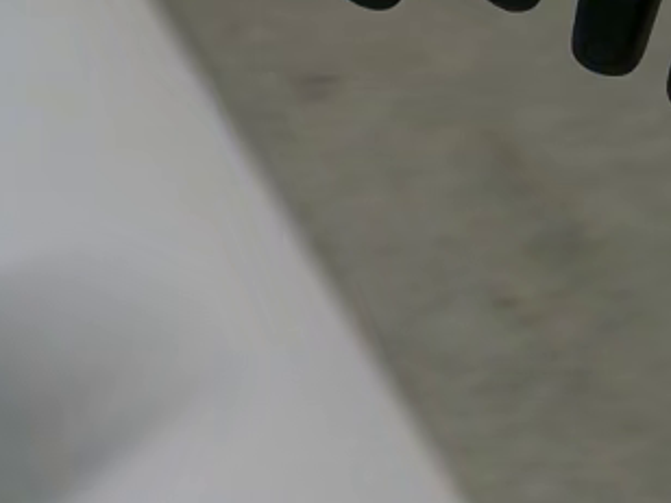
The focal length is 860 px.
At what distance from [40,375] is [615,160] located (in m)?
0.394

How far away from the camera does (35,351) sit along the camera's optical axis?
1.106 ft

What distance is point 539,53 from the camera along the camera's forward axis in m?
0.566

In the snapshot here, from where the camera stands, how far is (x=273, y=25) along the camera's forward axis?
2.015ft

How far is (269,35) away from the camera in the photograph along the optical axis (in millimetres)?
617

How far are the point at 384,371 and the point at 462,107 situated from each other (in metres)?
0.200

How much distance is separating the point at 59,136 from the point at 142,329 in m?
0.108

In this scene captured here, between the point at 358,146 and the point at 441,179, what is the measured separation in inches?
2.48

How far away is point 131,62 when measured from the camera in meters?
0.547

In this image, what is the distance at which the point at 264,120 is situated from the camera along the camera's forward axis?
62.9 cm

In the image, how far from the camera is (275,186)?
63.6 centimetres

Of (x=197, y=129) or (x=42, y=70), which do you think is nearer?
(x=42, y=70)

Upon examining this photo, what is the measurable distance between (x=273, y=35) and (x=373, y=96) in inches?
3.30

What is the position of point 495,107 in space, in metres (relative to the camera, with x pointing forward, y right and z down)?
(0.580, 0.107, -0.096)

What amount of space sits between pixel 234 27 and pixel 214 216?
16.3cm

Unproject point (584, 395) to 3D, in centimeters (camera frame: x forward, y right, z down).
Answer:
(60.1, 17.7, 10.2)

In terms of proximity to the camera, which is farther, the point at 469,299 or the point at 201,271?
the point at 469,299

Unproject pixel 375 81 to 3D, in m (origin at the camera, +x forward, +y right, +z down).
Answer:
(0.601, 0.028, -0.116)

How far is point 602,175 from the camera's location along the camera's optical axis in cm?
56.9

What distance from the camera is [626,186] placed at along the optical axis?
0.566 m
